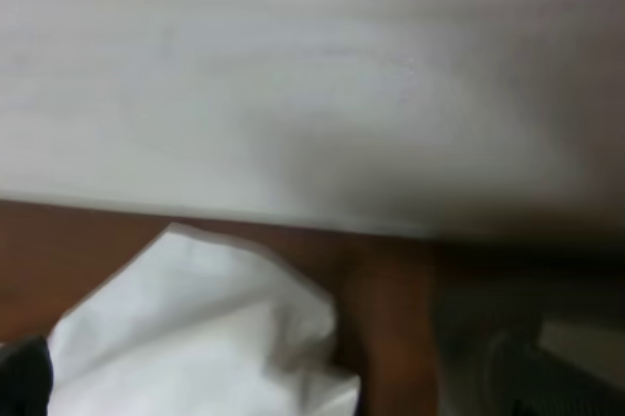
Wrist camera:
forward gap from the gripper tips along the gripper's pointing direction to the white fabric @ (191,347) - 12.5 cm
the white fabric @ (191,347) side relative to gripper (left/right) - left
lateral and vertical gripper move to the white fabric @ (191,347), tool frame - left: 4.3 cm, then down: 10.8 cm
